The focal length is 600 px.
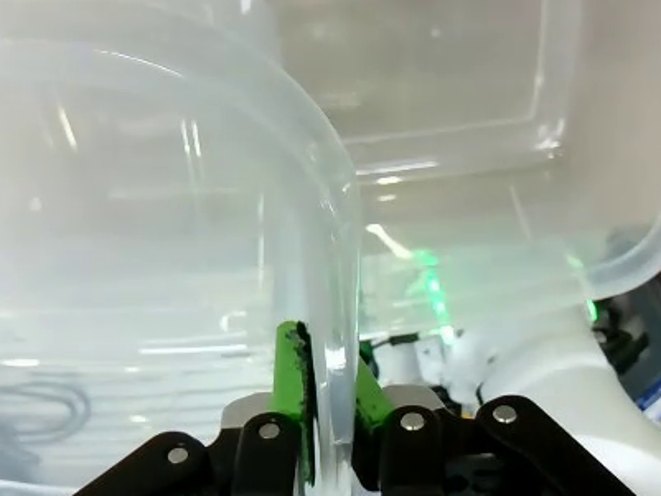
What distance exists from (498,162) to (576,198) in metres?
0.065

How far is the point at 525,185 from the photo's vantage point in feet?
1.138

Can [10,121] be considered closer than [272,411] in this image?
No

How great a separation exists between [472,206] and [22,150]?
256 mm

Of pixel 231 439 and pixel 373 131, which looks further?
pixel 373 131

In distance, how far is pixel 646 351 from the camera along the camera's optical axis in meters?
1.440

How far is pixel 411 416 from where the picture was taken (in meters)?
0.111

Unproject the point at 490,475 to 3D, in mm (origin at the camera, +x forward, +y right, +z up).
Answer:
(106, 31, -44)

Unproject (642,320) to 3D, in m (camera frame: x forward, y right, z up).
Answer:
(1.516, 0.875, -0.209)

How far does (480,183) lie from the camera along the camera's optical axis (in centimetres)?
34.3

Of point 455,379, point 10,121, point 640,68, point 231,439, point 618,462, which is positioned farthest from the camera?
point 455,379

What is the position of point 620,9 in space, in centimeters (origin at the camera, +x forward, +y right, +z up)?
(28.2, 16.0, 12.9)

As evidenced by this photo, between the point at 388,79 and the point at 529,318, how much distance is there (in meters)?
0.253

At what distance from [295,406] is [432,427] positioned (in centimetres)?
2.7

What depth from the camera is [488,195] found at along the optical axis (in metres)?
0.348

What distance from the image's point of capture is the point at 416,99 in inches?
11.99

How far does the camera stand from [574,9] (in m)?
0.280

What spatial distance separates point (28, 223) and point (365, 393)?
0.250 meters

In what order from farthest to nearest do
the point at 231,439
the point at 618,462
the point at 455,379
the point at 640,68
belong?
the point at 455,379
the point at 618,462
the point at 640,68
the point at 231,439

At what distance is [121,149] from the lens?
0.281 meters

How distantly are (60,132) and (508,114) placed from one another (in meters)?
0.239

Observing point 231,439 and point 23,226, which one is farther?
point 23,226

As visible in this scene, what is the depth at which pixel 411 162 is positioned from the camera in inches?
12.94
